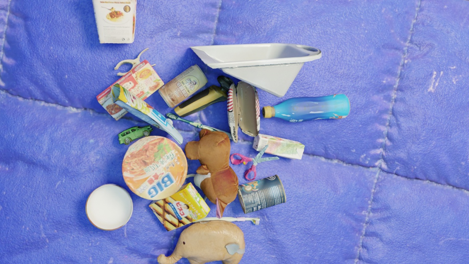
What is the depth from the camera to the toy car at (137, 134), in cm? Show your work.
Edge pixels: (118, 141), (151, 126)
Real size across the line of sight: about 8.9 cm
Size in pixels = sqrt((151 - 118)^2 + (141 - 126)^2) = 36 px
Focal length: about 380 px
Distance = focal length * real size / size in pixels = 380 * 8.9 / 36 = 93.9 cm
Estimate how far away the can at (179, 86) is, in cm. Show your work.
Edge pixels: (163, 100), (202, 72)
Real size across the line of sight: about 11.9 cm
Size in pixels = sqrt((202 - 163)^2 + (100 - 72)^2) = 48 px
Distance = focal length * real size / size in pixels = 380 * 11.9 / 48 = 94.2 cm
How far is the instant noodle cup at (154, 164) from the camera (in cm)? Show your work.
Edge pixels: (122, 167), (187, 167)
Real size across the line of sight: about 15.9 cm
Size in pixels = 187 - 122 = 65 px
Distance = focal length * real size / size in pixels = 380 * 15.9 / 65 = 93.0 cm
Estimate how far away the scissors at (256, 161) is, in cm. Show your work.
Edge pixels: (248, 180), (277, 156)
Real size across the line of sight: about 9.7 cm
Size in pixels = sqrt((277 - 248)^2 + (180 - 156)^2) = 38 px
Distance = focal length * real size / size in pixels = 380 * 9.7 / 38 = 97.0 cm
